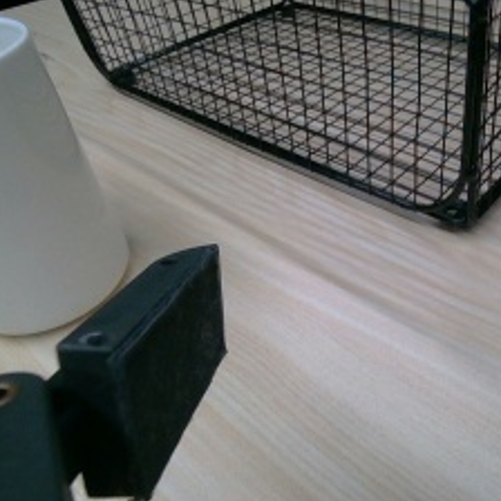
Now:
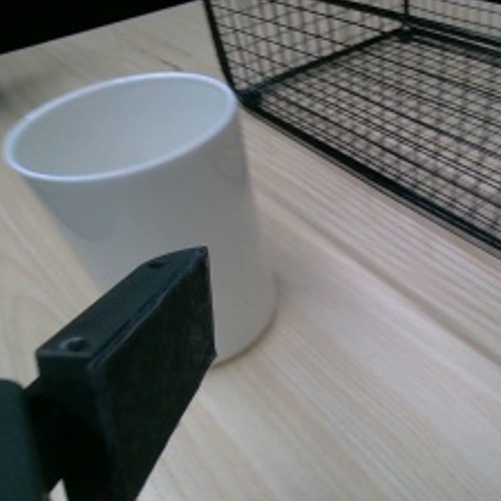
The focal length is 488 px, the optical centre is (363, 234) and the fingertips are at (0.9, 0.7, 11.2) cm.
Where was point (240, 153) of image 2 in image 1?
[53, 96]
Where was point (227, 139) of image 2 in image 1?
[15, 71]
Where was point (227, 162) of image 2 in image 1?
[32, 106]
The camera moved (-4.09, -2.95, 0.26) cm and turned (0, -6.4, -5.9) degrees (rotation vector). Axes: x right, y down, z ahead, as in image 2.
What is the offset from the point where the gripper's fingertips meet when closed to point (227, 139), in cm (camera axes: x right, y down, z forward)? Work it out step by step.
Match in image 1: (15, 71)
Lens distortion: small
Corrected for the turn = (15, 71) rotated by (0, 6.4, 5.9) degrees = (108, 52)
Disparity in x = 108 - 227 = -119 px
Pixels from centre = 108 - 363 = -255 px
Depth = (focal length * move right - pixels from centre * move ahead) / disparity = (488 * (-4.09) - (-255) * 0.26) / (-119) = (-1995.92 - (-66.3)) / (-119) = -1929.62 / (-119) = 16.2 cm
Right of the camera = (x - centre x) * depth / focal length = (227 - 363) * 16.2 / 488 = -4.5 cm
Down from the camera = (y - centre y) * depth / focal length = (139 - 234) * 16.2 / 488 = -3.2 cm
Offset = (right, down, depth) - fingertips = (-4.5, -3.2, 16.2) - (0.9, 0.7, 11.2) = (-5.4, -3.9, 5.0) cm
If I closed now, would that point be between the fingertips? no
